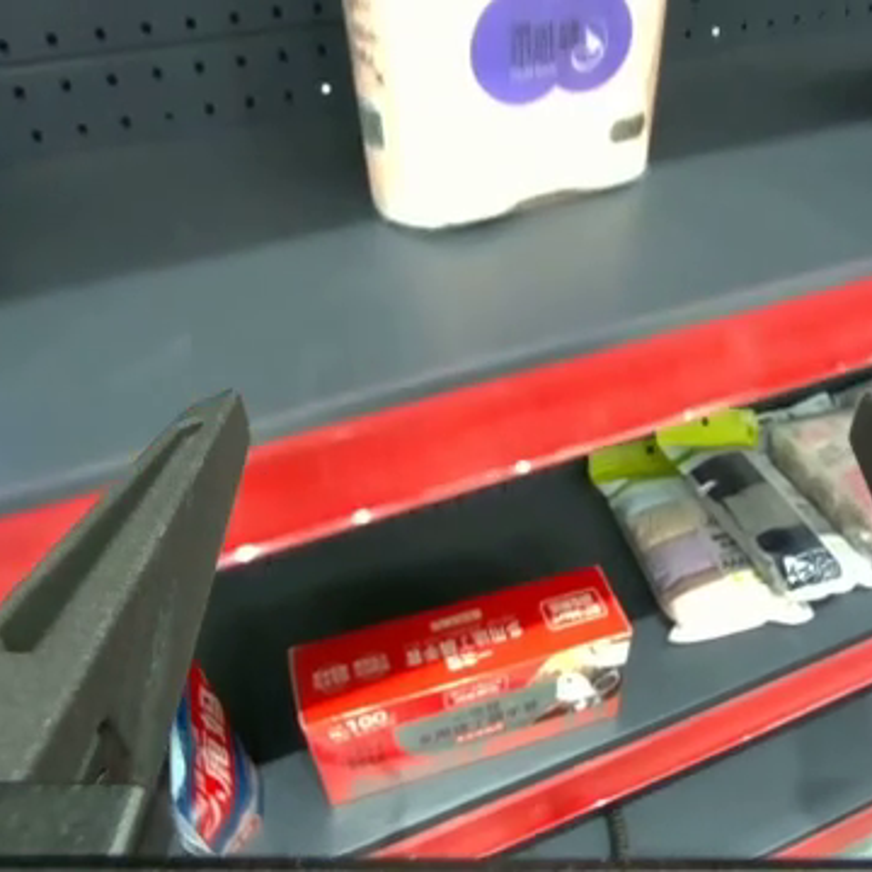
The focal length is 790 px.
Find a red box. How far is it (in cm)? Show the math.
Position in the image: (466, 679)
Edge pixels: (304, 728), (629, 639)
Size in the image = √((629 − 304)² + (728 − 639)²) = 337 px
True size ≈ 23.8 cm
Depth = focal length × true size / size in the image = 790 × 23.8 / 337 = 55.8 cm
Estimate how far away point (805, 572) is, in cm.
69.7
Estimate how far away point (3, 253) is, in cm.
40.3
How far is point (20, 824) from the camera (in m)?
0.061
